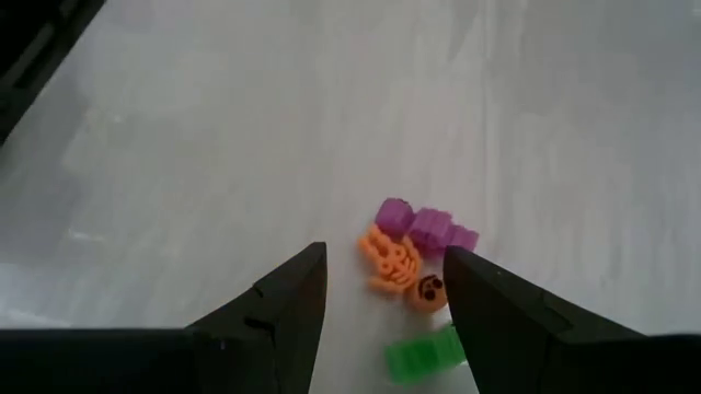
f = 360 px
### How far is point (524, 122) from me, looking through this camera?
15 cm

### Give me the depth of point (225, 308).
7 cm

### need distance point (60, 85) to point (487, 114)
18 cm

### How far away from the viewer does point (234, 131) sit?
14 cm

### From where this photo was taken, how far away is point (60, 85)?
14 cm

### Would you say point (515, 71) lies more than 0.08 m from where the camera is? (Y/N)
Y

